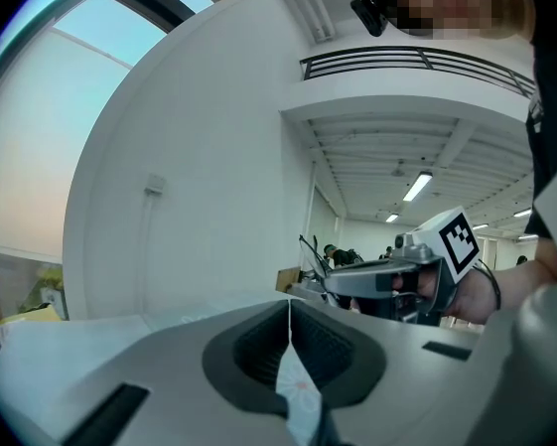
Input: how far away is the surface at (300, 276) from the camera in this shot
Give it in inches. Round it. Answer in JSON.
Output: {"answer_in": 85}
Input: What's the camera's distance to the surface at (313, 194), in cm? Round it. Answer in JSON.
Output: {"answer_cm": 232}
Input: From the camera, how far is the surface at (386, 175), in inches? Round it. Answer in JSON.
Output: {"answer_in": 88}
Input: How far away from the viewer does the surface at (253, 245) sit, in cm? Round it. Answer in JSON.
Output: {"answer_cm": 129}
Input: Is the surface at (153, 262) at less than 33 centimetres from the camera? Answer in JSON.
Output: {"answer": false}
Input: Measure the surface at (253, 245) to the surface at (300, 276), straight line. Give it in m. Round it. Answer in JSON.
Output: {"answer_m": 1.19}
